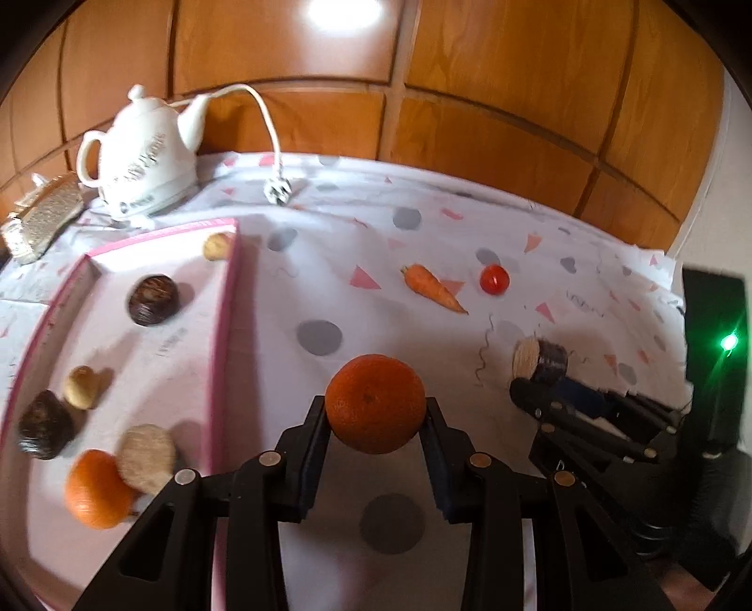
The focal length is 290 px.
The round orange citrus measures 36 millimetres across.
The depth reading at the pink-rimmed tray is 147 millimetres.
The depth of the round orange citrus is 95 millimetres.
